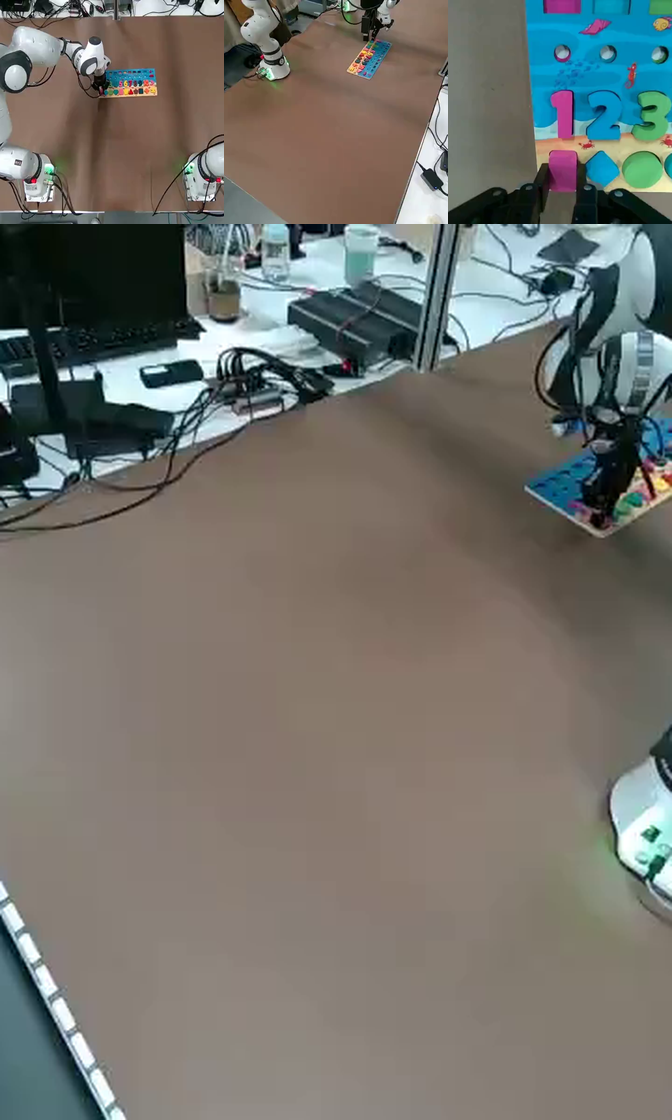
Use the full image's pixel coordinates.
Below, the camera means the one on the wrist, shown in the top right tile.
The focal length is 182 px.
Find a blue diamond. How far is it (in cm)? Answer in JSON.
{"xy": [603, 168], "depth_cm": 14.8}
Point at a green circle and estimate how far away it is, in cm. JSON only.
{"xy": [643, 167], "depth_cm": 14.8}
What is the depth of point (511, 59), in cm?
13.5
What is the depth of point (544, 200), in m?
0.122
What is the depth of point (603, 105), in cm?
13.5
